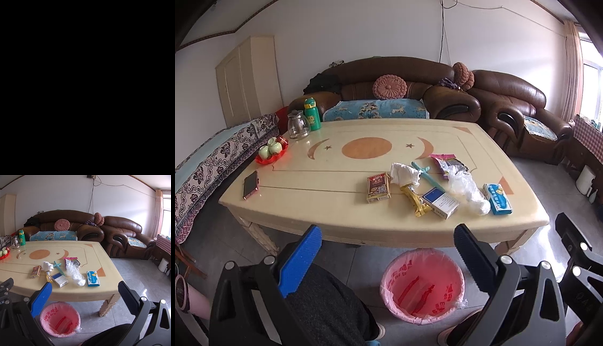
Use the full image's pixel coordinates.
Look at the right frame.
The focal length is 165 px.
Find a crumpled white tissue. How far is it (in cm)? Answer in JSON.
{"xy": [404, 174], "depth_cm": 45.1}
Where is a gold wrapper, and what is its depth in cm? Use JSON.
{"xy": [416, 201], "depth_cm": 38.4}
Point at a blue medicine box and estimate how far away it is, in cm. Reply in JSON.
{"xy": [497, 199], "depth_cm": 38.0}
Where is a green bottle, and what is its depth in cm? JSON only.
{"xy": [312, 115], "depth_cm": 83.1}
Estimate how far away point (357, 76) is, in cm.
163.3
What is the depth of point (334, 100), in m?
1.576
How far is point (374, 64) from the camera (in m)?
1.567
